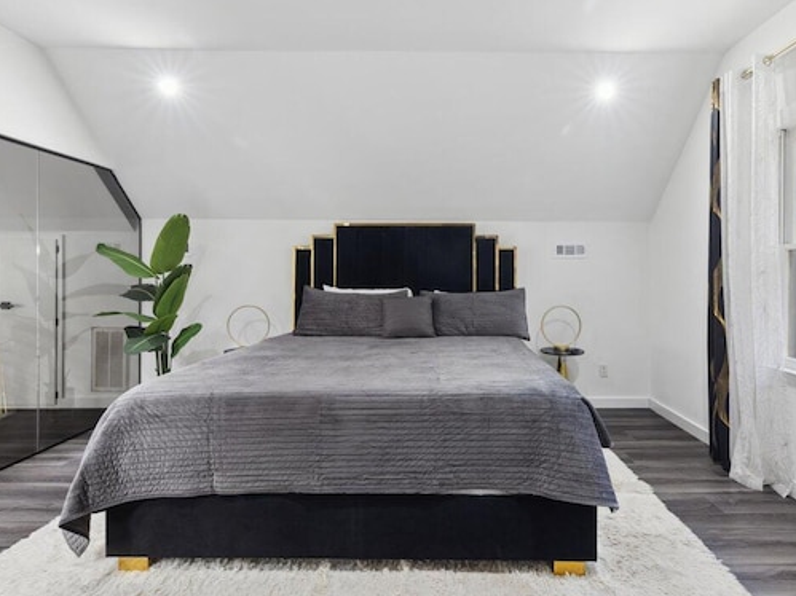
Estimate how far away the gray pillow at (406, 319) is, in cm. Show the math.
Opposite edges: (382, 317), (432, 317)
True span ≈ 36.0 cm
Apparent span = 432 - 382 = 50 px
Focal length ≈ 550 px
Distance = focal length * true span / apparent span = 550 * 36.0 / 50 = 396.0 cm
